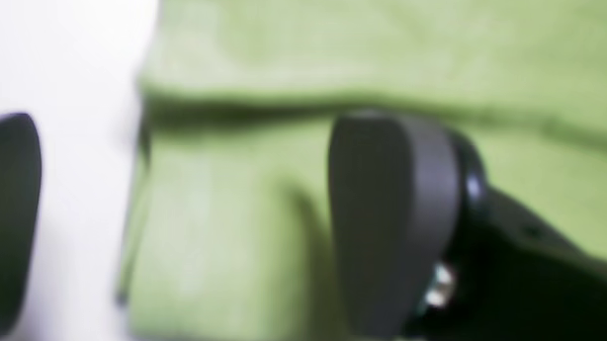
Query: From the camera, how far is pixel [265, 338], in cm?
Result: around 17.2 centimeters
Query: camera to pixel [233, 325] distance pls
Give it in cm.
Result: around 17.1 centimeters
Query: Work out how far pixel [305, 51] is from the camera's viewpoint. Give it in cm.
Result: around 17.3 centimeters
